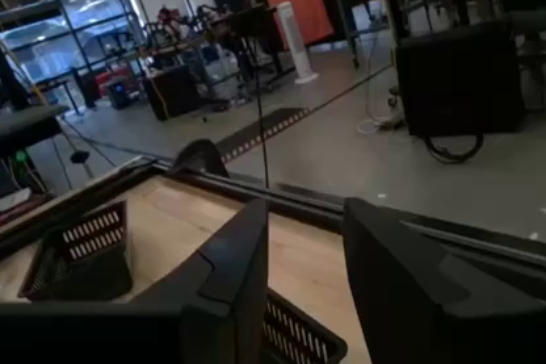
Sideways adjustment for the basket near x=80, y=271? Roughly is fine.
20 cm to the left.
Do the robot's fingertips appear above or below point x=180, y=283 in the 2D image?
Above.
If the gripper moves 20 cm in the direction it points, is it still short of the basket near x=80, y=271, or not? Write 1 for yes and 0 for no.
1
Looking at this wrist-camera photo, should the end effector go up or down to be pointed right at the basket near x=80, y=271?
Down.
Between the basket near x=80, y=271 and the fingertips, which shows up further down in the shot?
The basket near x=80, y=271.
